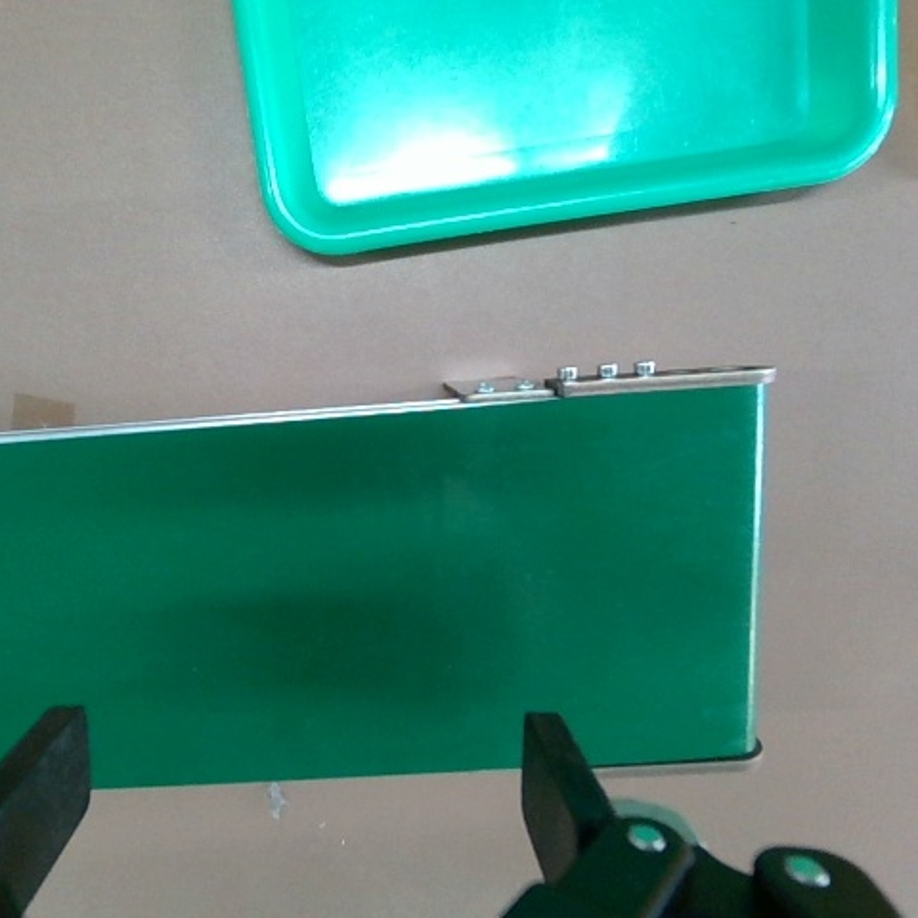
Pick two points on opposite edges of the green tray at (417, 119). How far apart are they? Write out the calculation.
Physical span: about 25.2 cm
Opposite edges: (253, 127), (886, 127)
Span in the image = 886 - 253 = 633 px
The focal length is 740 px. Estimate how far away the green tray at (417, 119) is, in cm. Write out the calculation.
Depth = focal length * physical span / span in the image = 740 * 25.2 / 633 = 29.5 cm
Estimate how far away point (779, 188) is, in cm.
30.0
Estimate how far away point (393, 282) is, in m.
0.332
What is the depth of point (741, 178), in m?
0.298
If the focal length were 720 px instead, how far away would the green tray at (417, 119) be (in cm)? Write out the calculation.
Depth = focal length * physical span / span in the image = 720 * 25.2 / 633 = 28.7 cm
